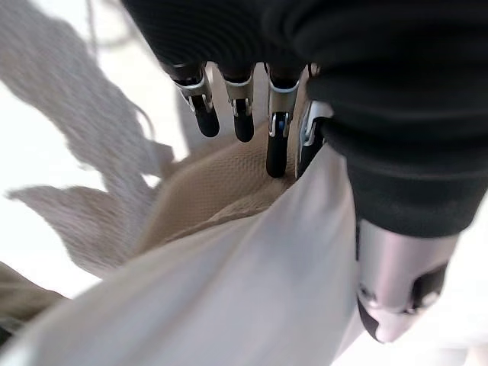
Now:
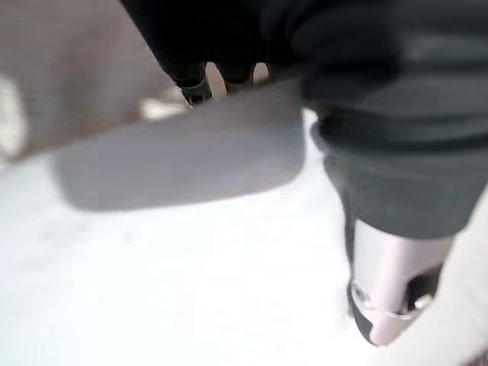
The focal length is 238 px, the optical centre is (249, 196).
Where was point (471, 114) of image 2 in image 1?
on the gripper
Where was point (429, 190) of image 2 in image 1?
on the gripper
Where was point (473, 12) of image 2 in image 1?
on the gripper
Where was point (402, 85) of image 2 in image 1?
on the gripper
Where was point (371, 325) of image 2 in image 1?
on the gripper
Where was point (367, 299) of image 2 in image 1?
on the gripper
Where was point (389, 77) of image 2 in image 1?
on the gripper
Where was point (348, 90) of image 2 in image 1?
on the gripper
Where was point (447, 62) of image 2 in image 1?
on the gripper
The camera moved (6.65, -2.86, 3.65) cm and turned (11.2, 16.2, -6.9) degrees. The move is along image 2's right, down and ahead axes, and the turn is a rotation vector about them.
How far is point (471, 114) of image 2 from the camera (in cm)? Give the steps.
Match in image 1: it moves with the camera, so can't triangulate
Depth by eye ≈ 4.7 cm
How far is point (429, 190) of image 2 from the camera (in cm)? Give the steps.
Match in image 1: it moves with the camera, so can't triangulate
Depth by eye ≈ 5.9 cm
